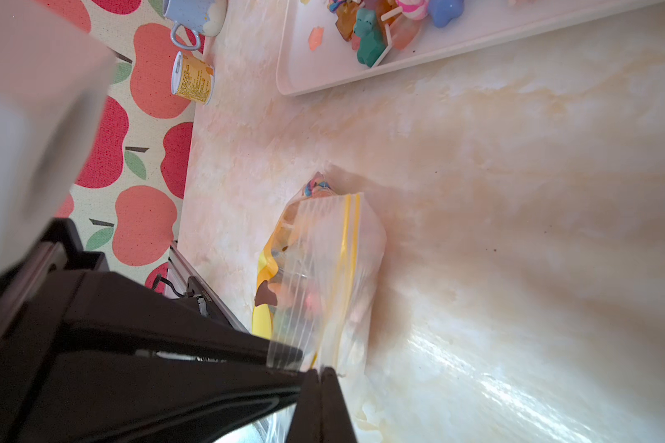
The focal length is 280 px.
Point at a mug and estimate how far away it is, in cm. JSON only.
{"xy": [195, 6], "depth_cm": 49.9}
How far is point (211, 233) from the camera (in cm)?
49.3
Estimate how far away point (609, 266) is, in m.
0.119
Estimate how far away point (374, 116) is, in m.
0.227
